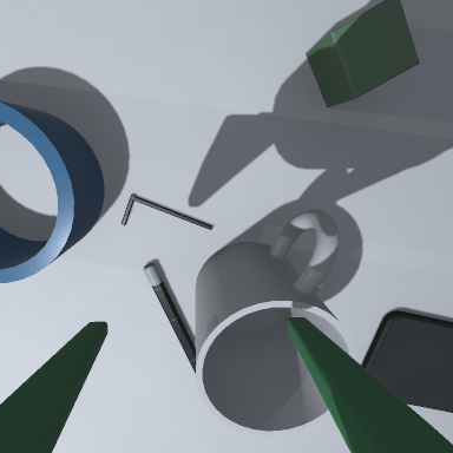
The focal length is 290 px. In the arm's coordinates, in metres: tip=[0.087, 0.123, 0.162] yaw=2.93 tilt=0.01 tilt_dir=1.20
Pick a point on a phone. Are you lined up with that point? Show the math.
Phone: pixel (438, 363)
Where the gripper would land: (196, 249)
Gap right in the image ≈ 0.178 m
Gap up in the image ≈ -0.092 m
Image right, in the arm's axes = (cos(yaw), sin(yaw)) = (cos(2.93), sin(2.93)) = (-0.978, 0.210)
Image up, in the arm's axes = (-sin(yaw), cos(yaw)) = (-0.210, -0.978)
Move = gap right · image right + gap up · image up = 0.178 · (-0.978, 0.210) + (-0.092) · (-0.210, -0.978) = (-0.155, 0.127) m
Target = tip + move = (0.087, 0.123) + (-0.155, 0.127) = (-0.068, 0.250) m
Length of the move = √((-0.155)² + 0.127²) = 0.200 m
Lined up (within 0.02 m)? 0.200 ≥ 0.02, so no
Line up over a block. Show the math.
Block: pixel (363, 53)
Where the gripper would land: (196, 249)
Gap right in the image ≈ 0.082 m
Gap up in the image ≈ 0.109 m
Image right, in the arm's axes = (cos(yaw), sin(yaw)) = (cos(2.93), sin(2.93)) = (-0.978, 0.210)
Image up, in the arm's axes = (-sin(yaw), cos(yaw)) = (-0.210, -0.978)
Move = gap right · image right + gap up · image up = 0.082 · (-0.978, 0.210) + 0.109 · (-0.210, -0.978) = (-0.103, -0.089) m
Target = tip + move = (0.087, 0.123) + (-0.103, -0.089) = (-0.016, 0.034) m
Length of the move = √((-0.103)² + (-0.089)²) = 0.136 m
Lined up before moving (within 0.02 m)? 0.136 ≥ 0.02, so no
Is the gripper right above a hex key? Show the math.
Hex key: pixel (161, 209)
Where the gripper would land: (196, 249)
Gap right in the image ≈ -0.022 m
Gap up in the image ≈ 0.029 m
Image right, in the arm's axes = (cos(yaw), sin(yaw)) = (cos(2.93), sin(2.93)) = (-0.978, 0.210)
Image up, in the arm's axes = (-sin(yaw), cos(yaw)) = (-0.210, -0.978)
Move = gap right · image right + gap up · image up = -0.022 · (-0.978, 0.210) + 0.029 · (-0.210, -0.978) = (0.015, -0.033) m
Target = tip + move = (0.087, 0.123) + (0.015, -0.033) = (0.102, 0.090) m
Length of the move = √(0.015² + (-0.033)²) = 0.036 m
Lined up (within 0.02 m)? 0.036 ≥ 0.02, so no
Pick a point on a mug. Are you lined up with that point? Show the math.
Mug: pixel (260, 342)
Where the gripper would land: (196, 249)
Gap right in the image ≈ 0.042 m
Gap up in the image ≈ -0.064 m
Image right, in the arm's axes = (cos(yaw), sin(yaw)) = (cos(2.93), sin(2.93)) = (-0.978, 0.210)
Image up, in the arm's axes = (-sin(yaw), cos(yaw)) = (-0.210, -0.978)
Move = gap right · image right + gap up · image up = 0.042 · (-0.978, 0.210) + (-0.064) · (-0.210, -0.978) = (-0.028, 0.071) m
Target = tip + move = (0.087, 0.123) + (-0.028, 0.071) = (0.059, 0.194) m
Length of the move = √((-0.028)² + 0.071²) = 0.076 m
Lined up (within 0.02 m)? 0.076 ≥ 0.02, so no
